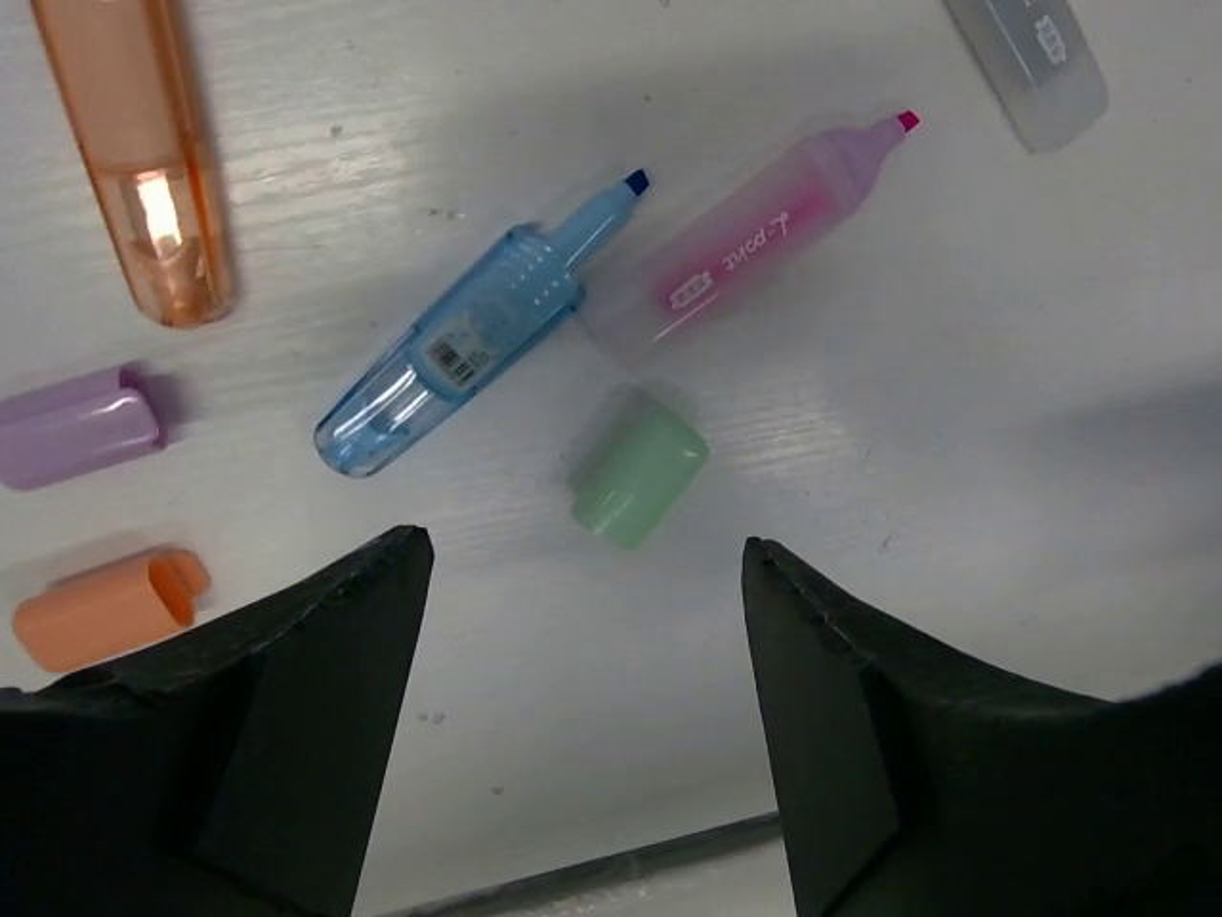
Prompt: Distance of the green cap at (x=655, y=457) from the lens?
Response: The depth is 21.2 cm.

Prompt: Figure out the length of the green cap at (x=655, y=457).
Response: My estimate is 4.0 cm.

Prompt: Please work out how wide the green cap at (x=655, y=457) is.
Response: Roughly 2.4 cm.

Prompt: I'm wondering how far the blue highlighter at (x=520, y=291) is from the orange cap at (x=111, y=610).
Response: Looks like 13.9 cm.

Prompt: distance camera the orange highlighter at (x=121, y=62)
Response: It's roughly 16.1 cm from the lens.

